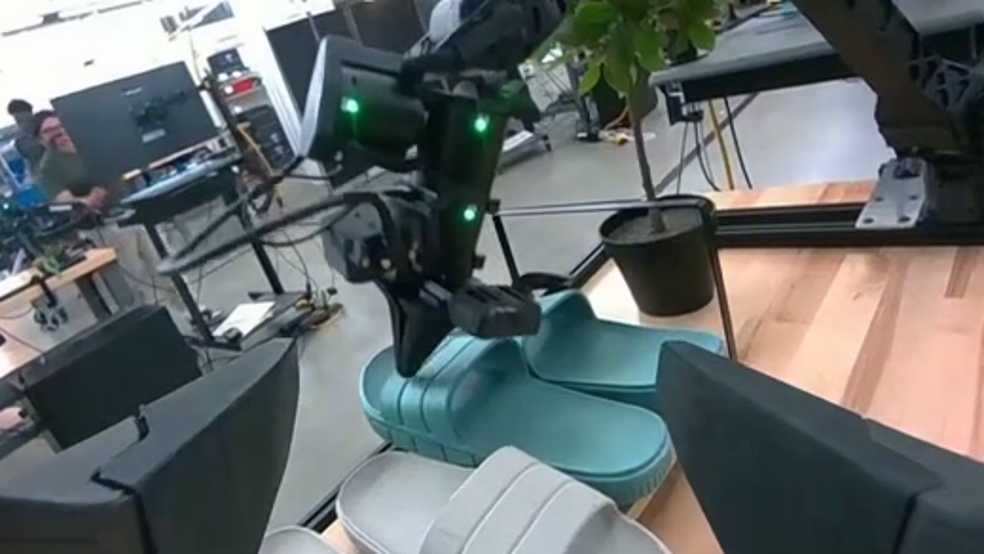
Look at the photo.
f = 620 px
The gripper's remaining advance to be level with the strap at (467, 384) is 12.2 inches.
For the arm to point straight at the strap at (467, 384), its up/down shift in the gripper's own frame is 7.6 inches down.
